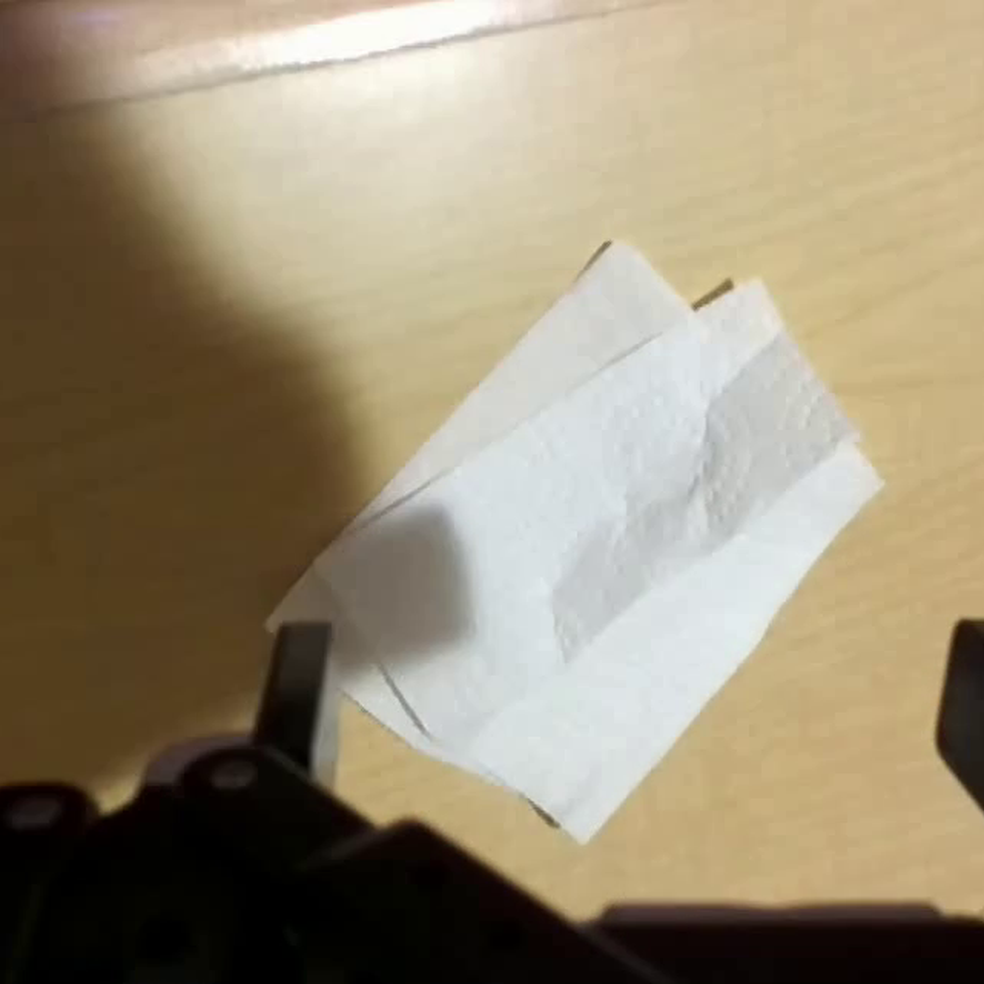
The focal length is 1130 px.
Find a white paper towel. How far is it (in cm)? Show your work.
Location: (556, 581)
Opposite edges: (413, 746), (780, 322)
Size in pixels = sqrt((780 - 413)**2 + (746 - 322)**2) = 561 px
Actual size ~ 16.8 cm
Distance from the camera = focal length * actual size / size in pixels = 1130 * 16.8 / 561 = 33.8 cm
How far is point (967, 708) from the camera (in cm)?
15.4
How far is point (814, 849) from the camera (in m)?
0.410
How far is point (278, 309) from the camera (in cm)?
29.6
